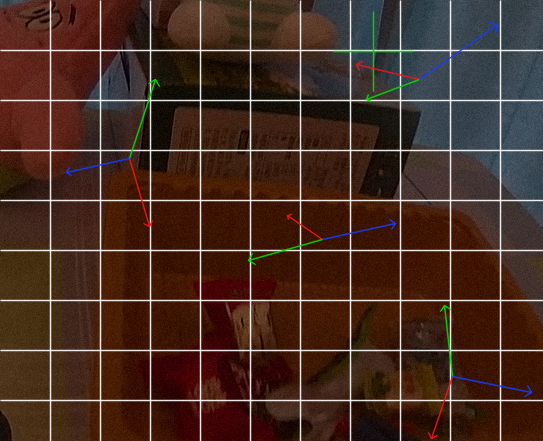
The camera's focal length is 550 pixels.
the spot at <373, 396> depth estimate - 11.5 inches
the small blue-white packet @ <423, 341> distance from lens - 13.3 inches
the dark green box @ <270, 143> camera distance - 14.5 inches
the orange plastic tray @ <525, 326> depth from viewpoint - 12.6 inches
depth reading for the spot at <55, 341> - 11.6 inches
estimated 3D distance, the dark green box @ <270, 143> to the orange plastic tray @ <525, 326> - 8.2 inches
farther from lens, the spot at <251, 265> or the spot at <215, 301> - The spot at <251, 265>
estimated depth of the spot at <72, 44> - 15.5 inches
